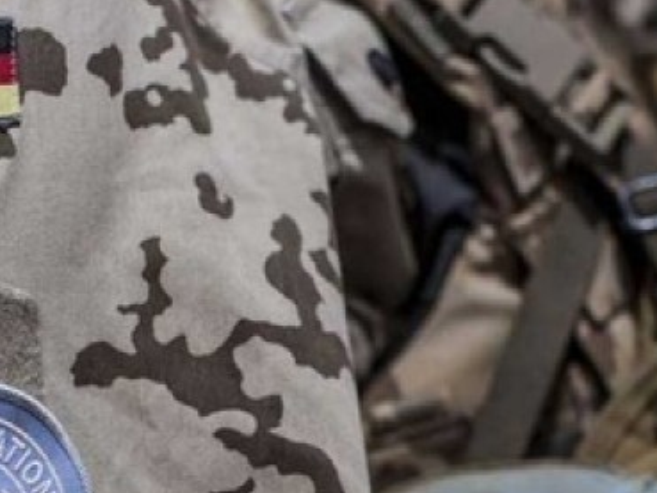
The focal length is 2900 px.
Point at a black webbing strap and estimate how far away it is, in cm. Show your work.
Position in the image: (538, 335)
Edges: (492, 460), (584, 210)
Apparent size = sqrt((584 - 492)^2 + (460 - 210)^2) = 266 px
Actual size: about 8.7 cm
Distance = focal length * actual size / apparent size = 2900 * 8.7 / 266 = 94.8 cm
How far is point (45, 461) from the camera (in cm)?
77.5
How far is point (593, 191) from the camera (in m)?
0.98
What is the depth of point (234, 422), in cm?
80.0
